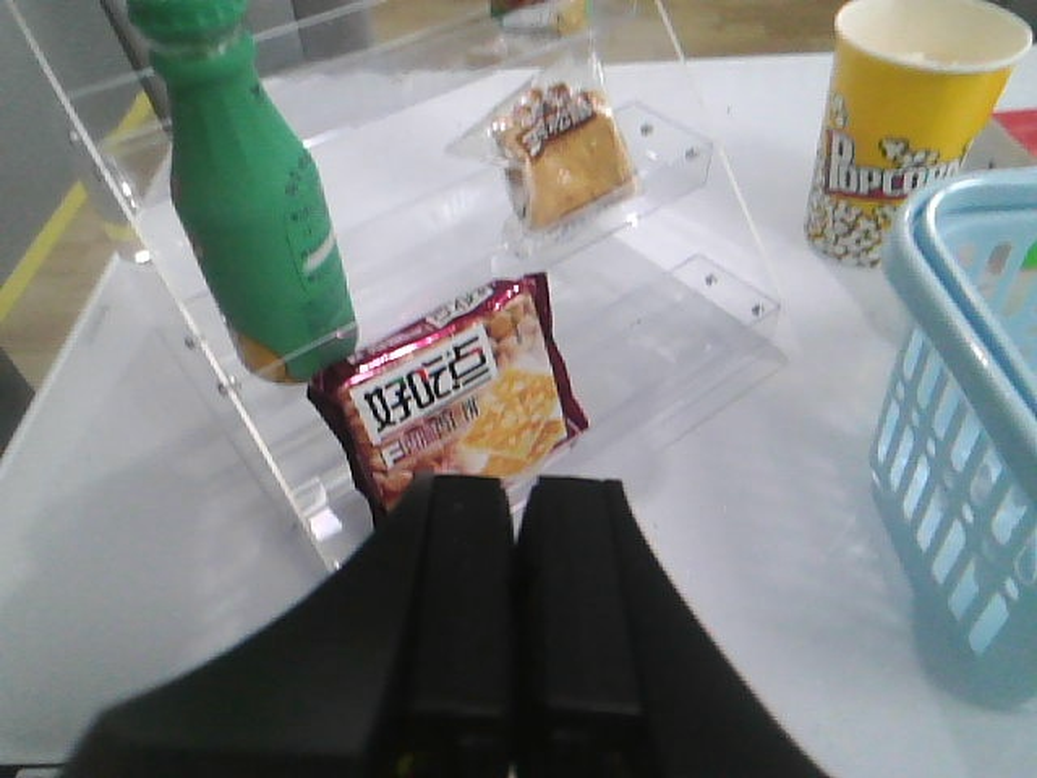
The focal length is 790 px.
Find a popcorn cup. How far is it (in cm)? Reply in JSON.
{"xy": [924, 65], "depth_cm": 48.6}
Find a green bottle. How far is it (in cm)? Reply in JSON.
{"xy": [250, 203], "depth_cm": 34.4}
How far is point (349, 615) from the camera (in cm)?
7.7
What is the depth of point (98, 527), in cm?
49.0
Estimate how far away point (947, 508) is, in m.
0.38
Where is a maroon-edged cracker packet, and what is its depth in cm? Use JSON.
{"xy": [462, 393], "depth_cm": 42.4}
